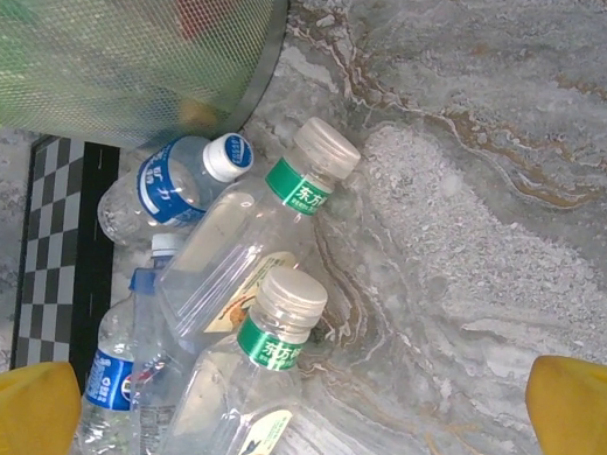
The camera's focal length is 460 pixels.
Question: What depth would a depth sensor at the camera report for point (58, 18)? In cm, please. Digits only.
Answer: 23.9

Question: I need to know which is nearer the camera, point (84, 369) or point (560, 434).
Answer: point (560, 434)

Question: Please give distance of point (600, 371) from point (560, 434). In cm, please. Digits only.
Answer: 1.4

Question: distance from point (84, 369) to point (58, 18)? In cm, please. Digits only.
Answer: 35.6

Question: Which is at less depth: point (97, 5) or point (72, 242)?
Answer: point (97, 5)

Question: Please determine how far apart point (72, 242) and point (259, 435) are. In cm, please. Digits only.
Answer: 32.3

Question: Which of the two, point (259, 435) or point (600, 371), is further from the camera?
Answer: point (259, 435)

